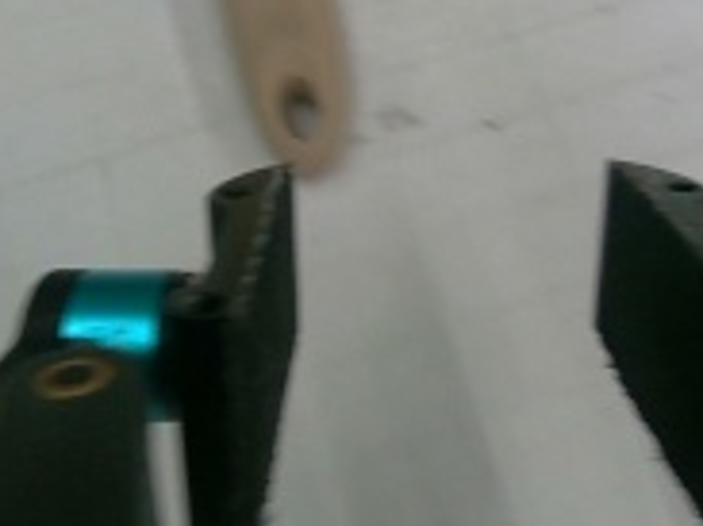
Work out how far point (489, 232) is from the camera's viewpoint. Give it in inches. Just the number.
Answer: 6.8
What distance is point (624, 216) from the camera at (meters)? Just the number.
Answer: 0.097
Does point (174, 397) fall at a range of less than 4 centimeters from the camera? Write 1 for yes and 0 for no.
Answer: 0
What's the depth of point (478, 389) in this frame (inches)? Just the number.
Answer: 6.4
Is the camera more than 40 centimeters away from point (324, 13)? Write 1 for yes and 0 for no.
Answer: 0
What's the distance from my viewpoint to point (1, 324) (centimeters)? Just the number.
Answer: 17.0
